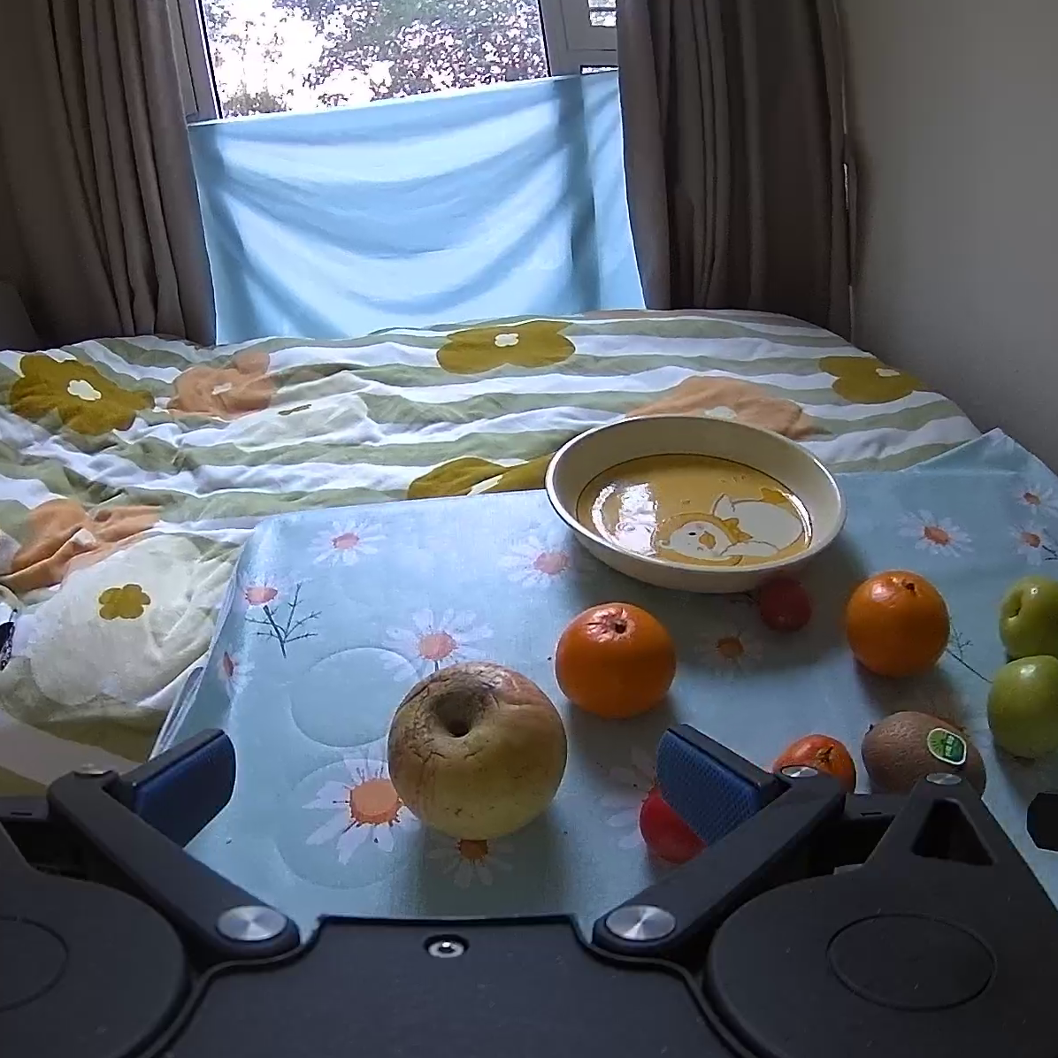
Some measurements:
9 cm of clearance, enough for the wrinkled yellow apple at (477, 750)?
Yes
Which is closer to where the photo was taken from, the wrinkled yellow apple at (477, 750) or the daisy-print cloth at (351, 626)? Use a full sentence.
Out of the wrinkled yellow apple at (477, 750) and the daisy-print cloth at (351, 626), closest to the camera is the wrinkled yellow apple.
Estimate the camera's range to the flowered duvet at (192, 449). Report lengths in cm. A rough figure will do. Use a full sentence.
The distance between the lens and the flowered duvet at (192, 449) is 108 cm.
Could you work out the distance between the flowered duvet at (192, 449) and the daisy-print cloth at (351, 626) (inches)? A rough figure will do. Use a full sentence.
The distance of the flowered duvet at (192, 449) from the daisy-print cloth at (351, 626) is about 33 in.
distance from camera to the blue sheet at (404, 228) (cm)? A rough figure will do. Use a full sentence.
The blue sheet at (404, 228) has a depth from the camera of 152 cm.
